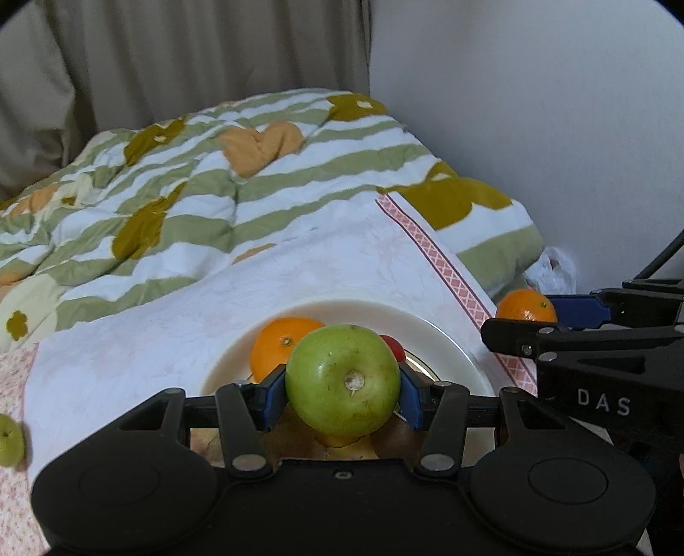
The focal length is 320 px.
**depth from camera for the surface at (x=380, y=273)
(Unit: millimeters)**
288 millimeters

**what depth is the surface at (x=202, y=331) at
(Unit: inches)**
9.9 inches

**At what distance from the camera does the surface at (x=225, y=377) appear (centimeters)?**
20.4 centimeters

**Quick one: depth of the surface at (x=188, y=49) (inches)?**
31.5 inches

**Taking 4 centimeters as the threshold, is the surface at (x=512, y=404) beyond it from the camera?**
yes

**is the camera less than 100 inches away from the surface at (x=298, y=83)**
yes

